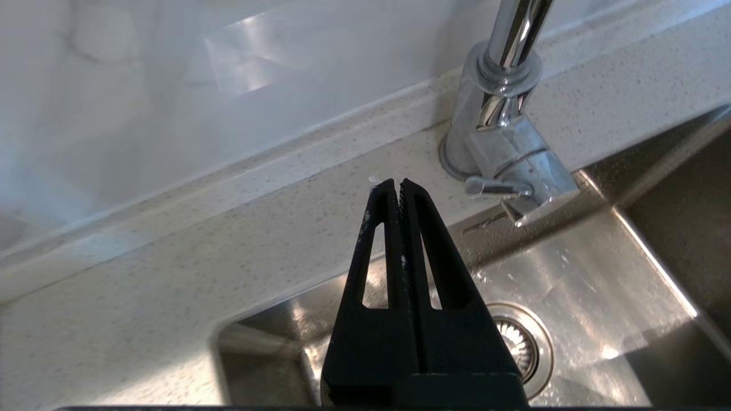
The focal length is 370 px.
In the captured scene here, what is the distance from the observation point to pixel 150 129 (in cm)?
23.9

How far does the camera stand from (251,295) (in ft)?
0.97

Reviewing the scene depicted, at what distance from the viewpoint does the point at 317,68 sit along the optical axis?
0.819ft

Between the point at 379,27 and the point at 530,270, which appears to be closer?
the point at 379,27

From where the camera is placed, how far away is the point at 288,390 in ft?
1.29

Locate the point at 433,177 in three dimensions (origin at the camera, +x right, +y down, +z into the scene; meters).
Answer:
(0.058, -0.028, 0.320)

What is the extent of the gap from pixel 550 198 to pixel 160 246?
304 millimetres

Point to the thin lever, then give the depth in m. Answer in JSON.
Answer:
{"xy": [496, 187], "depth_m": 0.227}

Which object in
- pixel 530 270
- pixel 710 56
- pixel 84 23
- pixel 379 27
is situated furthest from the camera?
pixel 530 270

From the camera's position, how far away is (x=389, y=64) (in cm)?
27.1

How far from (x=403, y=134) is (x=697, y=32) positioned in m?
0.30

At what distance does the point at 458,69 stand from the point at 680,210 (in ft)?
1.11

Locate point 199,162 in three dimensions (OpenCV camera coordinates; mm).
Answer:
(-127, -36, 282)

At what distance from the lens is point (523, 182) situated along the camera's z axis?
0.771 feet

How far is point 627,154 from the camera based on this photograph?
0.34 m

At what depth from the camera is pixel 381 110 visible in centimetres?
29.8

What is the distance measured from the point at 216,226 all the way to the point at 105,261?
3.94 inches

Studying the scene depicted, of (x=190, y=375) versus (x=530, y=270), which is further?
(x=530, y=270)
